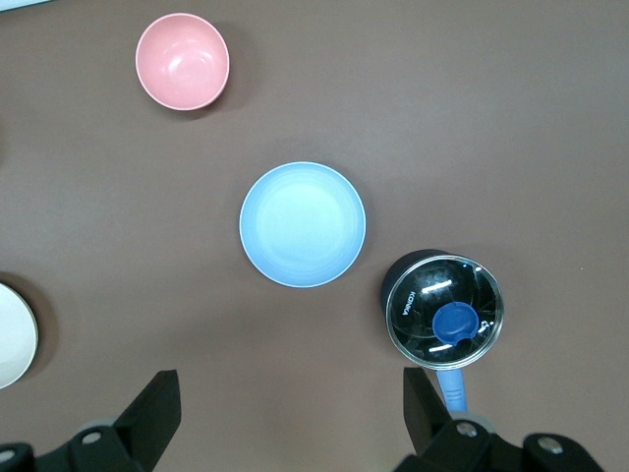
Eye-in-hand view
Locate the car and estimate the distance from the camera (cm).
not in frame
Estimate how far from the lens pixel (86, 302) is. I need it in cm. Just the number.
64.0
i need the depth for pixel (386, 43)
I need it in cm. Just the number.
58.9
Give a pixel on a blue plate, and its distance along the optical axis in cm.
(304, 224), 61.9 centimeters
